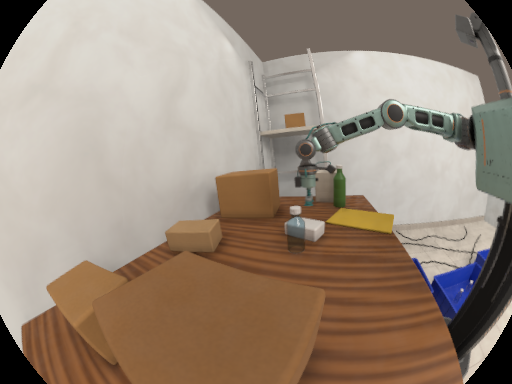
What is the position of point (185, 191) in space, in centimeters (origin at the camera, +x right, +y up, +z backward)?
(-36.7, 0.3, -83.9)

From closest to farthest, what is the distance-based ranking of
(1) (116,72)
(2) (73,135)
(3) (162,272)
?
(3) (162,272) → (2) (73,135) → (1) (116,72)

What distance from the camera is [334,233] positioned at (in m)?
0.566

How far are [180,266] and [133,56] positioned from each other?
865 mm

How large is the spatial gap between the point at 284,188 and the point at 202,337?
7.675ft

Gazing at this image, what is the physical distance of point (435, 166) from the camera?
143.3 centimetres

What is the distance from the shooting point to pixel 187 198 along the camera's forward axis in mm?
852

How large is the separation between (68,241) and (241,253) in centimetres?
59.7

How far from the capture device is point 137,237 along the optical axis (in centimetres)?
56.0

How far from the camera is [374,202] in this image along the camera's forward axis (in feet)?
6.355

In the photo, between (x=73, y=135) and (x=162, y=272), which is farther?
(x=73, y=135)

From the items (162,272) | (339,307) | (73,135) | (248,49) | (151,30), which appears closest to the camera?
(162,272)

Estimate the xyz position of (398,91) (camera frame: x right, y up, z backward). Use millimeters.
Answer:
(1918, 1352, -1442)

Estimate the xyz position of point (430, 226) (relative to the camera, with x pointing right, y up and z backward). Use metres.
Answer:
(2.652, -0.524, -1.585)

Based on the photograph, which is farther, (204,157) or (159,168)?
(204,157)

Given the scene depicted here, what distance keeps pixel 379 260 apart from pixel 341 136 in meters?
0.388

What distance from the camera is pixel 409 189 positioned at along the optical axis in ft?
5.530

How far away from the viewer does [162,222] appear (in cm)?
69.1

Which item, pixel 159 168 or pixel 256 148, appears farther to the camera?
pixel 256 148

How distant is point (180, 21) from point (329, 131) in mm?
1155

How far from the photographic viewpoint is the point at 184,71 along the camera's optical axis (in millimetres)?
760

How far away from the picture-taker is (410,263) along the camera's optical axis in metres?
0.297
